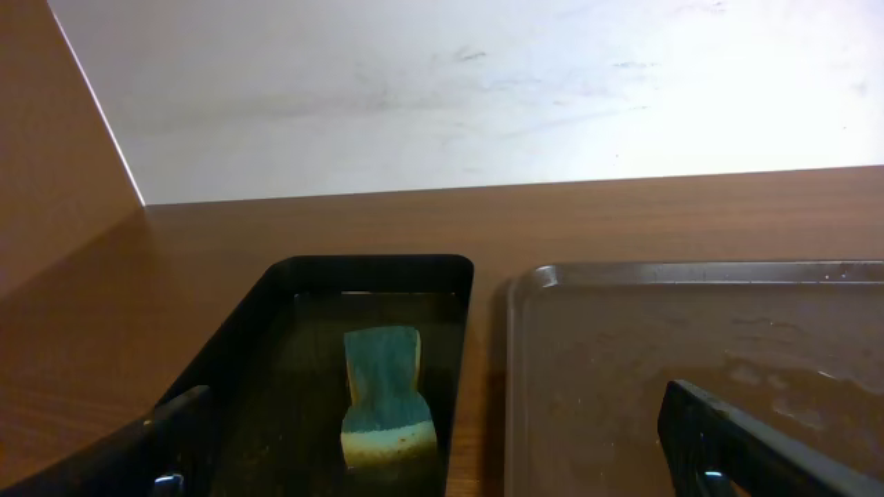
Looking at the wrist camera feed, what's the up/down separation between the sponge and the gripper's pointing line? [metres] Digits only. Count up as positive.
-0.133
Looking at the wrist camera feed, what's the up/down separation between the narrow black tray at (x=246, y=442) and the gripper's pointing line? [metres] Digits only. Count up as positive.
-0.169
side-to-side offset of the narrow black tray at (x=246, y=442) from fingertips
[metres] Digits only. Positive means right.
-0.129
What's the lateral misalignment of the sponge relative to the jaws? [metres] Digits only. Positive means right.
-0.031
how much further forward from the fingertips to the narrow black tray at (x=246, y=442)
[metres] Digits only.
0.135
